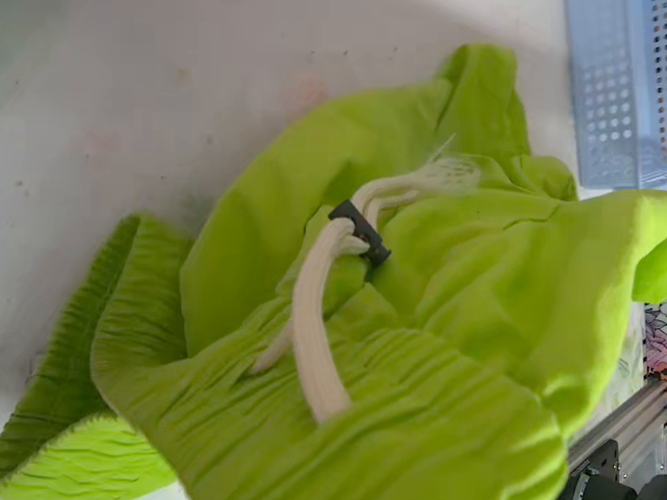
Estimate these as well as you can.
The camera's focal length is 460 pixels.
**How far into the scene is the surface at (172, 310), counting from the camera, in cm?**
25.4

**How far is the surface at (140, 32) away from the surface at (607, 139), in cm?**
48.6

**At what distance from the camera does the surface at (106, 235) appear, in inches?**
11.4

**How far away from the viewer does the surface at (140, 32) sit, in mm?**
294

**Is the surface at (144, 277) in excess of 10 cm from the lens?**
Yes

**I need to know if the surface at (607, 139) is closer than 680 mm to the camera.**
Yes

